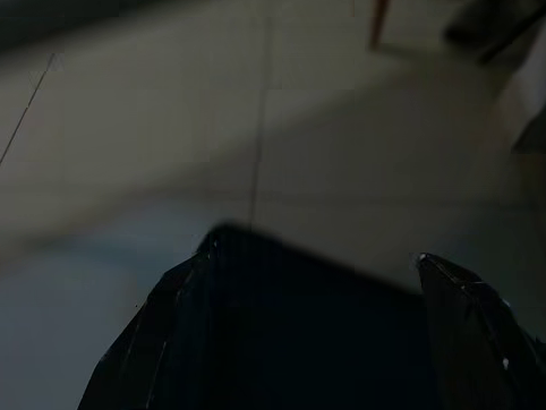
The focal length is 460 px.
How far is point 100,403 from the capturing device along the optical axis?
0.07 meters

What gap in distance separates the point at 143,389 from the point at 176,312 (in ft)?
0.06

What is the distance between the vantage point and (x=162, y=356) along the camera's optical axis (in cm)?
7.3

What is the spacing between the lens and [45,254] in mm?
980

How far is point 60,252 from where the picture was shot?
0.98 meters

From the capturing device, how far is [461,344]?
83 mm

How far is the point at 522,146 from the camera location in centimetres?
110.4

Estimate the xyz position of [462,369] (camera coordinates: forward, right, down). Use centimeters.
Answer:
(8.1, 3.5, 3.0)

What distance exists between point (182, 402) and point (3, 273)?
1.05 meters

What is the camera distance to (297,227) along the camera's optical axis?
1.01 m

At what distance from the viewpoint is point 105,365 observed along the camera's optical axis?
72mm

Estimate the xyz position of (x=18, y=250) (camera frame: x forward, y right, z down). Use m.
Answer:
(0.989, -0.551, 0.100)

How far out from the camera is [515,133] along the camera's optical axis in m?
1.11

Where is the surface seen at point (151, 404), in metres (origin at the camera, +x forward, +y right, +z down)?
(0.066, -0.018, 0.030)

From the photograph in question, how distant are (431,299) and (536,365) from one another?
32 mm
